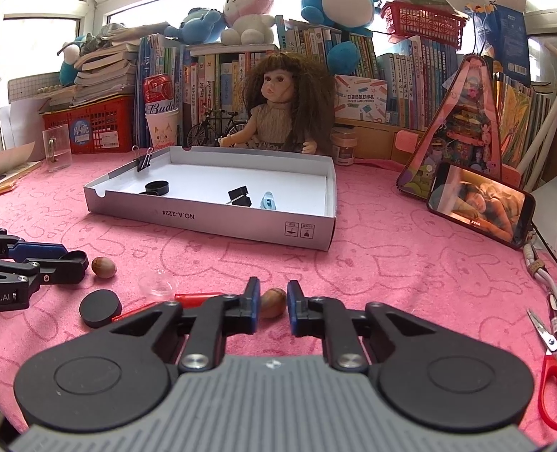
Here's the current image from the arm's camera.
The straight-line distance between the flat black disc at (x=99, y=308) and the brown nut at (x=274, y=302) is 13 cm.
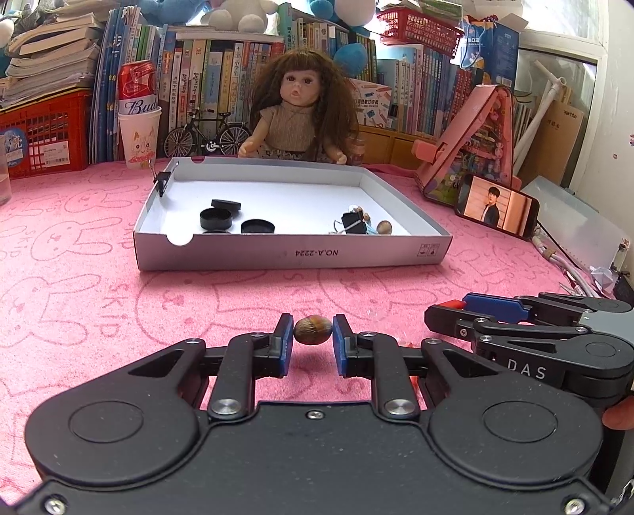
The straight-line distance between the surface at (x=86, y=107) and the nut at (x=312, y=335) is 55 cm.
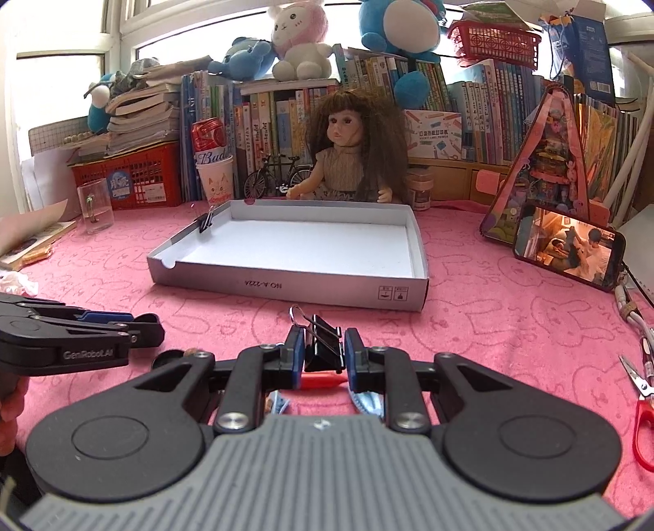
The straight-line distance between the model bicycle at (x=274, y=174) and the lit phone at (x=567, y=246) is 56 cm.
